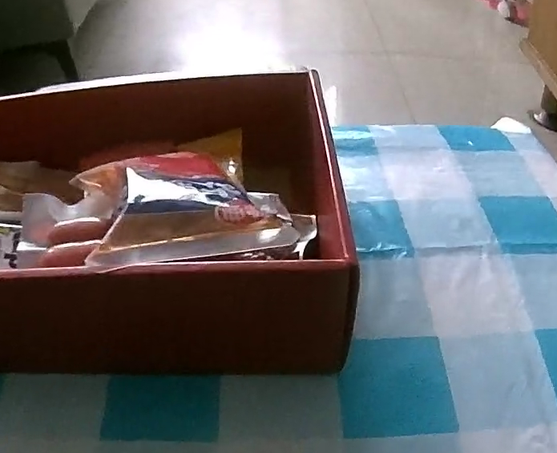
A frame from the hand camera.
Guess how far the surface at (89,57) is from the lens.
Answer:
119.1 centimeters
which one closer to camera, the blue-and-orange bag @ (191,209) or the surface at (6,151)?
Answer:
The blue-and-orange bag @ (191,209)
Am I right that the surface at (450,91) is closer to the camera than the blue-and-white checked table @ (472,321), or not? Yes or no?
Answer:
No
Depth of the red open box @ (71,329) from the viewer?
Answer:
25.6 centimeters
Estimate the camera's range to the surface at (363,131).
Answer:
45.4 centimeters
